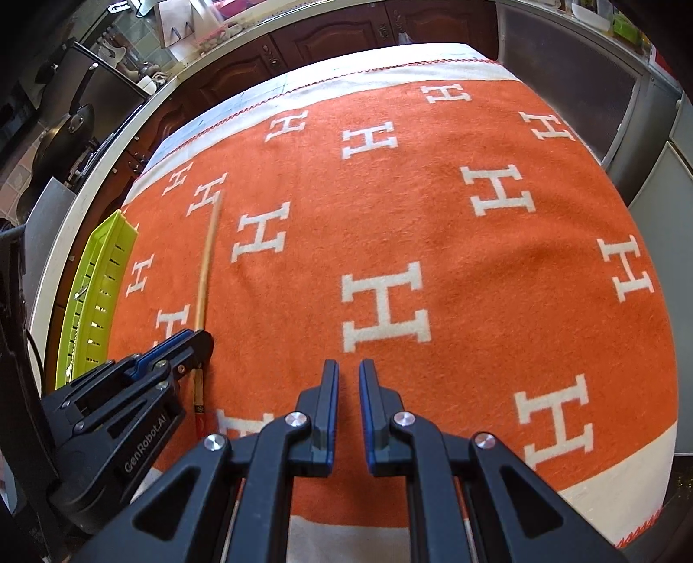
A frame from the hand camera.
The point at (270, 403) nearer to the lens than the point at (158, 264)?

yes

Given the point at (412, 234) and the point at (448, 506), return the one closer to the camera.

the point at (448, 506)

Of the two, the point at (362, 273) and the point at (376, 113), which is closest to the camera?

the point at (362, 273)

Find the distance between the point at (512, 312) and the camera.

4.6 in

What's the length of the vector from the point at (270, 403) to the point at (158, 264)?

7.7 in

